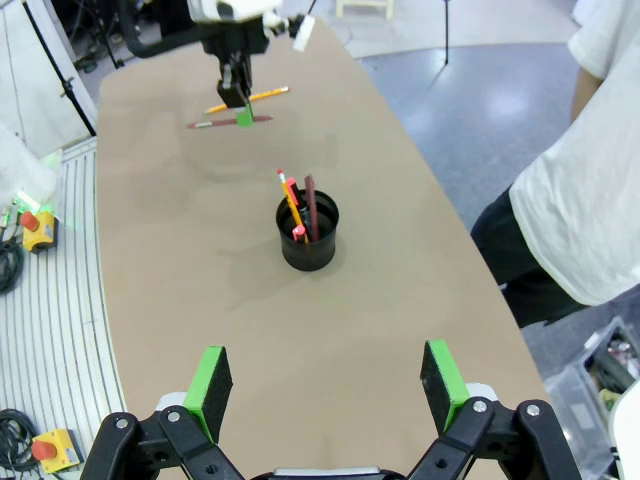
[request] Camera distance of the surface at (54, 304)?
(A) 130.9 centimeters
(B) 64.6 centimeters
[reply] (B)
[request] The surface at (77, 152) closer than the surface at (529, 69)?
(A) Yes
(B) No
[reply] (A)
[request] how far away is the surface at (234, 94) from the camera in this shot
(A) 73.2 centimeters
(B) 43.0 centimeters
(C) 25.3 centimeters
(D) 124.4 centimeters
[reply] (B)
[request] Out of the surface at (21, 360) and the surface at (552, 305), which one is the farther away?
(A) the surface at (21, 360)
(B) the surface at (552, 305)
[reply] (B)
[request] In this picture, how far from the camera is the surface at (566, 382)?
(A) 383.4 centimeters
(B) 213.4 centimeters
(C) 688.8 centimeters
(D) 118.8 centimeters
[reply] (D)
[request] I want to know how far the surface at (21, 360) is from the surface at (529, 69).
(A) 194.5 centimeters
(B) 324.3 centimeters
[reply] (B)
